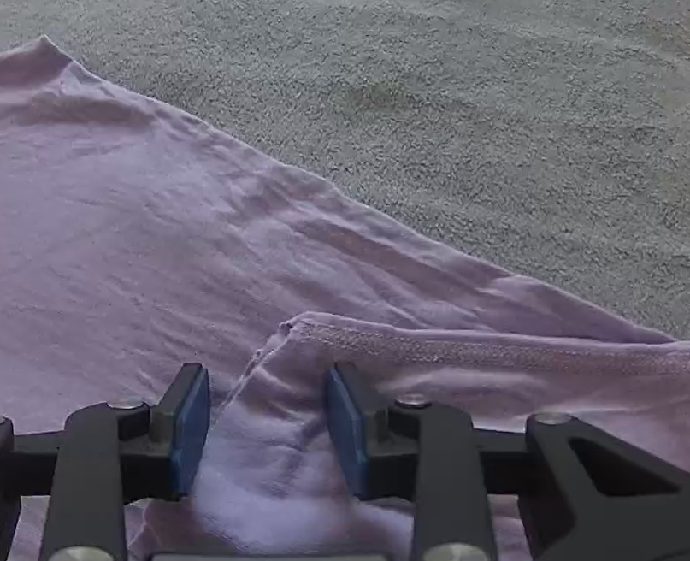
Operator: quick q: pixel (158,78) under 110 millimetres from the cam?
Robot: No.
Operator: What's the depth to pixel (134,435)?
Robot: About 93 millimetres.
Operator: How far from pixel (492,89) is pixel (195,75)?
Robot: About 122 millimetres.
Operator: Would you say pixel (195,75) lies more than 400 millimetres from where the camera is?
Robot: No.
